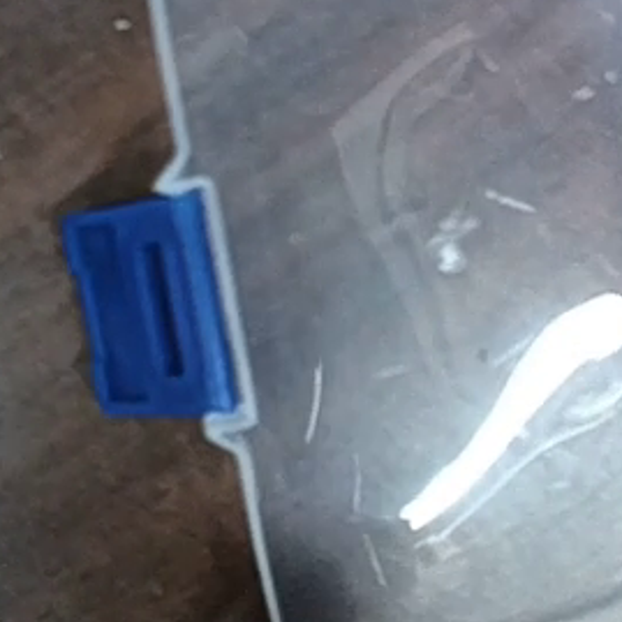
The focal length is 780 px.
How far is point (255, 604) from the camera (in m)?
0.100
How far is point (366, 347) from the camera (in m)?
0.100
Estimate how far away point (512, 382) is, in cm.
10.3
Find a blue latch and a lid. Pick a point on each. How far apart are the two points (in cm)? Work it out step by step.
Blue latch: at (137, 255), depth ≈ 9.0 cm
Lid: at (600, 179), depth ≈ 10.3 cm
Difference in the image plane ≈ 6.2 cm
Depth difference = 10.3 − 9.0 = 1.3 cm
Straight-line distance = √(difference in the image plane² + depth difference²) = √(6.2² + 1.3²) = 6.3 cm
